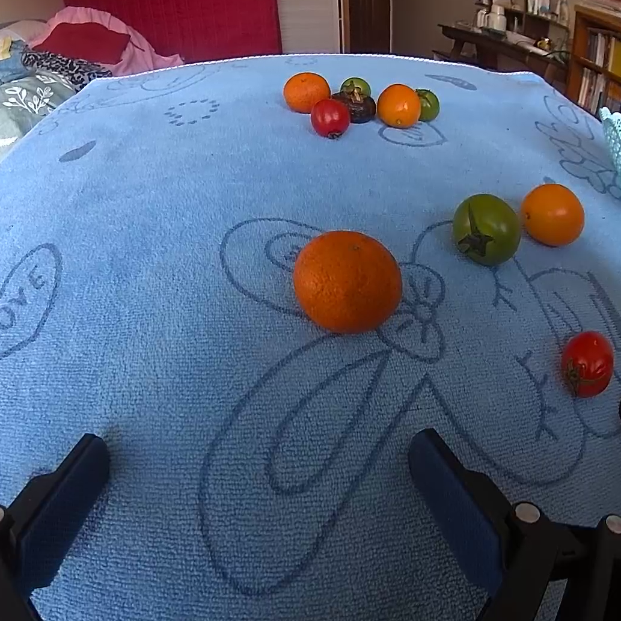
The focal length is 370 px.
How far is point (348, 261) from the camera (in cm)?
12.0
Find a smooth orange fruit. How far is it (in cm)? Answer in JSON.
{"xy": [346, 277], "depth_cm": 11.9}
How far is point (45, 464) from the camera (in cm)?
10.8
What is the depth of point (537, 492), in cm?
9.3
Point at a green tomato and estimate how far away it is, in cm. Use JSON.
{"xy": [487, 228], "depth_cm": 14.0}
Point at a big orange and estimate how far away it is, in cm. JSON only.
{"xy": [306, 89], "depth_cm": 25.7}
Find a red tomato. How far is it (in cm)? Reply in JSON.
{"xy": [329, 116], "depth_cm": 22.9}
